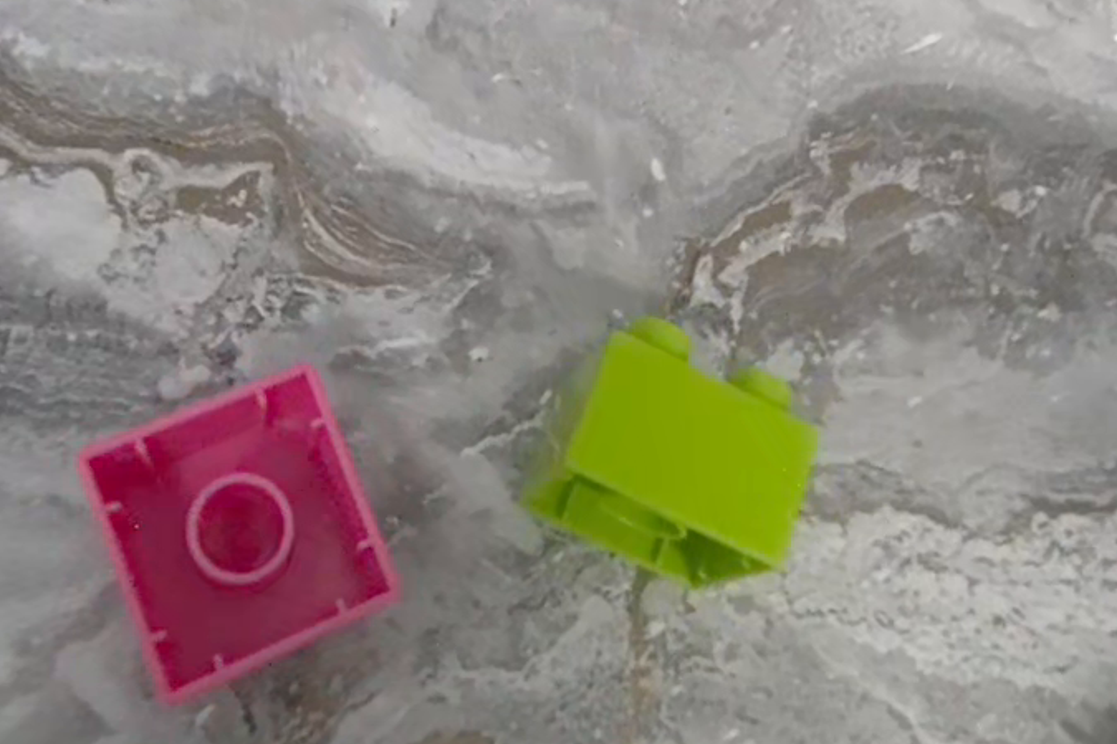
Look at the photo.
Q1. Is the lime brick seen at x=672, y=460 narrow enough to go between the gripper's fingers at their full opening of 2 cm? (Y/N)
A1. N

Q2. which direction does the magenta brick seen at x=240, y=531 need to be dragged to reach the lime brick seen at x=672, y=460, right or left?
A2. Right

